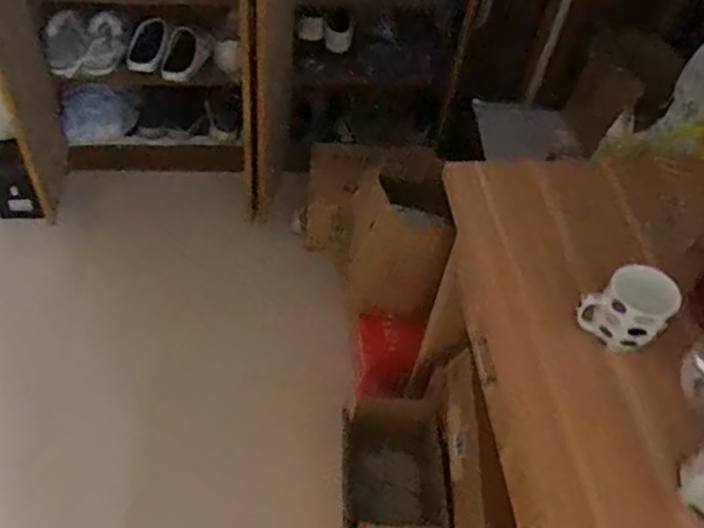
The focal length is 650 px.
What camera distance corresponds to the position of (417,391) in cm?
148.0

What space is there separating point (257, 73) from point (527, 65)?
83.0 centimetres

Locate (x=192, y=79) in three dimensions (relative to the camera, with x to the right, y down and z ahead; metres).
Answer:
(-0.465, -0.539, 1.873)

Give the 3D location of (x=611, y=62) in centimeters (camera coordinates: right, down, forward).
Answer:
(62.9, -49.2, 165.8)

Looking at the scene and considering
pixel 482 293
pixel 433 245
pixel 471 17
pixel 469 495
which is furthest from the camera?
pixel 471 17

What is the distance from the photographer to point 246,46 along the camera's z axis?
143.4 cm

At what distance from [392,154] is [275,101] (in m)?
0.653

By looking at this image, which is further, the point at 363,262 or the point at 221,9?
the point at 221,9

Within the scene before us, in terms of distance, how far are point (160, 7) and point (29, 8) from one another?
34.3cm

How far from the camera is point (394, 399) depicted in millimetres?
1489

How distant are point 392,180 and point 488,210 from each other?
36.0 cm

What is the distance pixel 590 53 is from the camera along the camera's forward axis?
171.6 centimetres

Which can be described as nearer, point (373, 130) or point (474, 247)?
point (474, 247)

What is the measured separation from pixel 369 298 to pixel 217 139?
848mm

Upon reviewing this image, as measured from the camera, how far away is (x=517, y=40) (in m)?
1.862

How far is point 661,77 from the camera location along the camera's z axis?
154.5 cm

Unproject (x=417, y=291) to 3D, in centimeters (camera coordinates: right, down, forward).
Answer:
(14.4, 6.2, 147.6)

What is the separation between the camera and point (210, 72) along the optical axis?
1.876 meters

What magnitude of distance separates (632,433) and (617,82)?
3.584 ft

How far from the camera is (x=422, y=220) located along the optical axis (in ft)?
4.636

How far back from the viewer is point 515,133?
1.751m

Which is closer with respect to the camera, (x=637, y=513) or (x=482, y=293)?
(x=637, y=513)

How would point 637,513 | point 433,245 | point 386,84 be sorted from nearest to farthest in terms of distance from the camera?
1. point 637,513
2. point 433,245
3. point 386,84
